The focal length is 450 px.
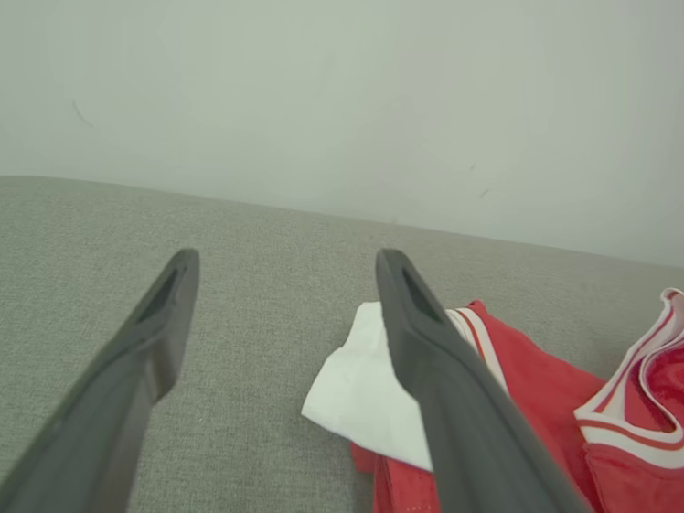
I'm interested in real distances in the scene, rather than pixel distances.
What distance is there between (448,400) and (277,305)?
0.779ft

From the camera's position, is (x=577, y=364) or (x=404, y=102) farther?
(x=404, y=102)

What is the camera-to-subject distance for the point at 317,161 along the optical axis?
594 millimetres

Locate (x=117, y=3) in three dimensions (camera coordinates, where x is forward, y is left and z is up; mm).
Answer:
(456, 256, 290)

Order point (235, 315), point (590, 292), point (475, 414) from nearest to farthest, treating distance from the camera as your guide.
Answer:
point (475, 414)
point (235, 315)
point (590, 292)

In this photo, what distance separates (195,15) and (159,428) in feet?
1.497

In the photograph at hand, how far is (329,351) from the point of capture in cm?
27.8

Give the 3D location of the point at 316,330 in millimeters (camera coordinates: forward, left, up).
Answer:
(291, 17, -47)

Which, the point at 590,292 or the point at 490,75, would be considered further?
the point at 490,75

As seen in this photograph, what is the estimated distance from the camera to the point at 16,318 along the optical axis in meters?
0.241

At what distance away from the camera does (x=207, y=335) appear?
0.264 m

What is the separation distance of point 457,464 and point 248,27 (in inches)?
21.02

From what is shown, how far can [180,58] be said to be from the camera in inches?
19.61

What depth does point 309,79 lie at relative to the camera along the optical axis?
0.535 m

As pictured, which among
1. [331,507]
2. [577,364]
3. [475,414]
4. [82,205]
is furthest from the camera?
[82,205]

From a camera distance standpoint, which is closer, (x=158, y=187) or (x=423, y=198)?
(x=158, y=187)

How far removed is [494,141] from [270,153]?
0.982ft

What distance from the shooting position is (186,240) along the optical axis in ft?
1.142

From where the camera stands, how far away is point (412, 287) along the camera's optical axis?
0.092 meters

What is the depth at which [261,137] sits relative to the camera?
0.565m

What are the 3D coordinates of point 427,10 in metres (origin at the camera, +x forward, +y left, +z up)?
(0.514, -0.099, 0.288)

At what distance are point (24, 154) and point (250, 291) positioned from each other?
450mm

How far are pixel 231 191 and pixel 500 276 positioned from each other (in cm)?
35.8
